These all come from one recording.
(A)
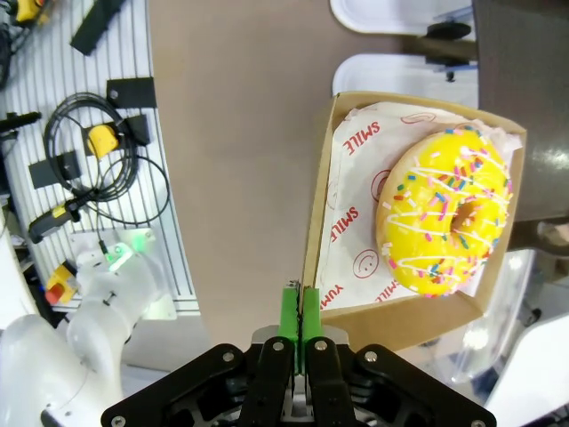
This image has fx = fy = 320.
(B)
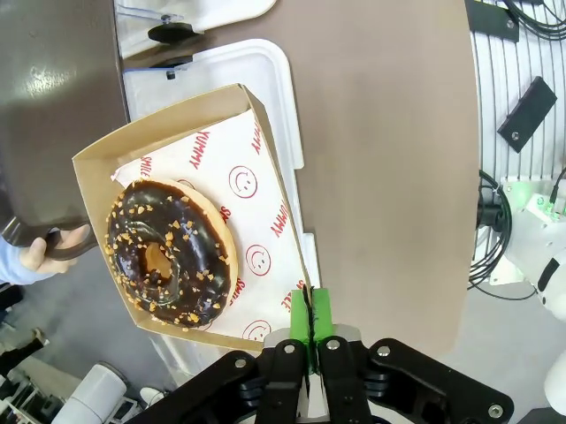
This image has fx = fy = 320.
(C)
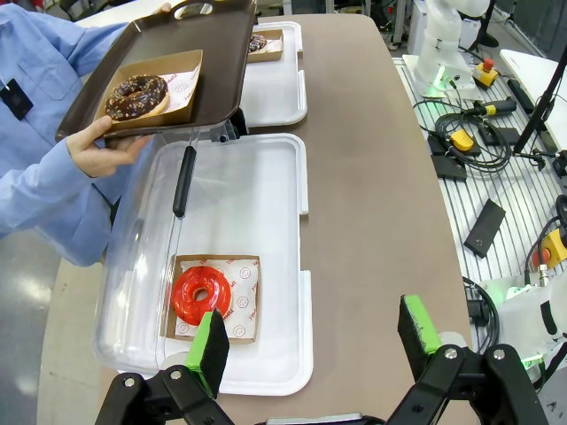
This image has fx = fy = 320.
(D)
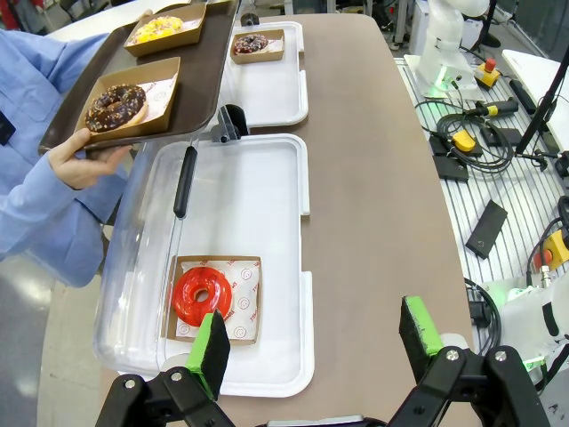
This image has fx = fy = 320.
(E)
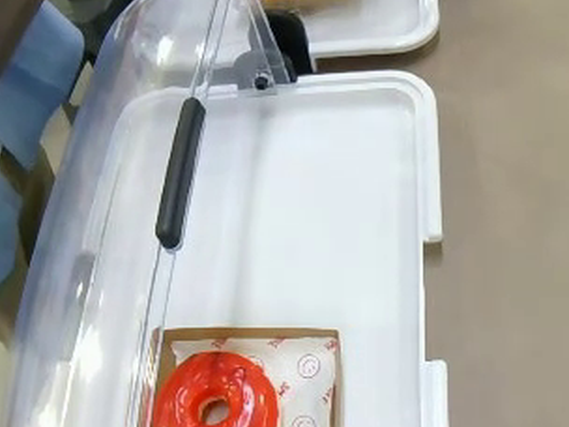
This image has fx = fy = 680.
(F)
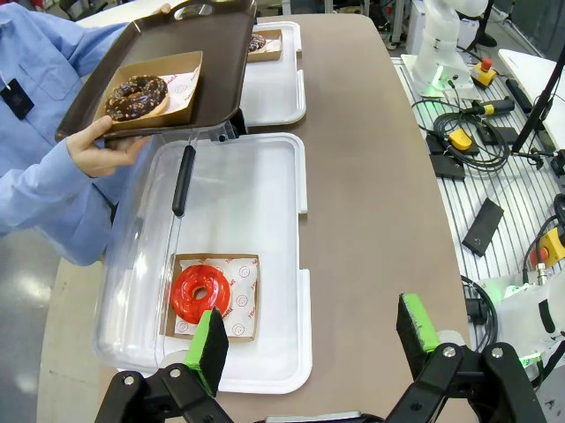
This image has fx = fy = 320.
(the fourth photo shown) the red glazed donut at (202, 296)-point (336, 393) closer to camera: point (336, 393)
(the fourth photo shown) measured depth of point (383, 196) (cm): 55.0
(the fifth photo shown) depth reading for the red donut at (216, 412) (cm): 46.8
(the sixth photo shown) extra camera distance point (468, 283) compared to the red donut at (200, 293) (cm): 11.3
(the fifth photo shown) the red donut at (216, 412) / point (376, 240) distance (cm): 18.5
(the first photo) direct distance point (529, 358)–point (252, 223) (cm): 82.6
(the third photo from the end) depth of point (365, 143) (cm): 61.5
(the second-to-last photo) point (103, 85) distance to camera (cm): 45.6
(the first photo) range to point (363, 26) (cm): 34.5
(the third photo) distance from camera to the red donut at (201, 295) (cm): 46.3
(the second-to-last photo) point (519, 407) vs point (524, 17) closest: point (519, 407)
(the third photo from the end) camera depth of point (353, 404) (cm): 38.8
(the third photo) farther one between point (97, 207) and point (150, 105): point (97, 207)
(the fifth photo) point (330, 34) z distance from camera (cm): 67.4
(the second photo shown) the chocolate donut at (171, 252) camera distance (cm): 15.1
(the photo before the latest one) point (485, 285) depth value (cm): 50.2
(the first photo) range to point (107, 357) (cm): 44.0
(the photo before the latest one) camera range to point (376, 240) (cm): 53.7
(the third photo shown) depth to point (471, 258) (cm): 62.0
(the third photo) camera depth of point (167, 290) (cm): 47.6
